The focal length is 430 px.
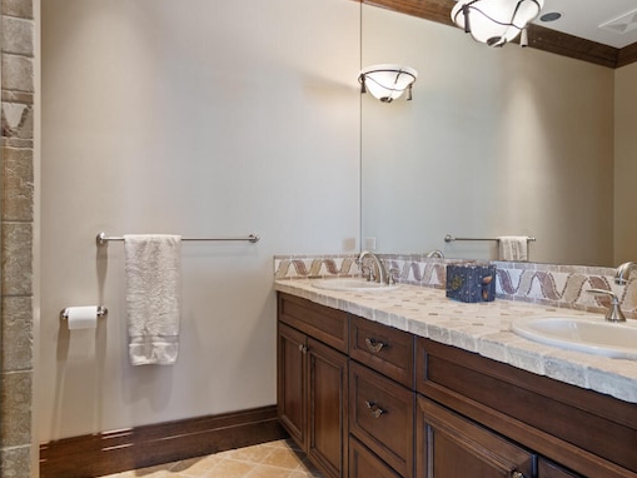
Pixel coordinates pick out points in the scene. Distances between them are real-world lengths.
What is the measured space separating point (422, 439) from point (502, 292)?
27.9 inches

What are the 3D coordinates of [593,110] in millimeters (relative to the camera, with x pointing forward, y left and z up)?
(1322, -875, 407)

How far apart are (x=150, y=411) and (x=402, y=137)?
1865 millimetres

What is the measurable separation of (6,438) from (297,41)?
2.12m

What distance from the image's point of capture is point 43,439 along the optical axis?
193 centimetres

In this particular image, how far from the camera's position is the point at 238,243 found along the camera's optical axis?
2.24 metres

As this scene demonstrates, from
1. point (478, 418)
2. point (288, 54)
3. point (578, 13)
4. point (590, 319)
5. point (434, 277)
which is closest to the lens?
point (478, 418)

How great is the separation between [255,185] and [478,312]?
1368 millimetres

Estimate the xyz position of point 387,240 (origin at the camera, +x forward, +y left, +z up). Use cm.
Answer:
(239, -39, -1)

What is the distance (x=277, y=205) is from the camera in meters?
2.32

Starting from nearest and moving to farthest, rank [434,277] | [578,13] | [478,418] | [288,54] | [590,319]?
[478,418]
[590,319]
[578,13]
[434,277]
[288,54]

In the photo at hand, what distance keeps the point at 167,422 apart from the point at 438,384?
1.53 metres

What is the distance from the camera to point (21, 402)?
1.10 metres

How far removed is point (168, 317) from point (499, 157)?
5.26 ft

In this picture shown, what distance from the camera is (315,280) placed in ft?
7.61

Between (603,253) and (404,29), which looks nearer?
(603,253)

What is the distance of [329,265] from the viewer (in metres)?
2.42

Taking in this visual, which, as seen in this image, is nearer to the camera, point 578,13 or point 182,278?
point 578,13

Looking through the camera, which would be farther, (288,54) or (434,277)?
(288,54)

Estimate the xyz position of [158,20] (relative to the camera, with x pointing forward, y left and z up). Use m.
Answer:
(2.12, 0.76, 1.04)

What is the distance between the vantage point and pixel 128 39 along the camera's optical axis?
2.07 meters

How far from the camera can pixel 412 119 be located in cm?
227

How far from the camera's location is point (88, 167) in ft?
6.54
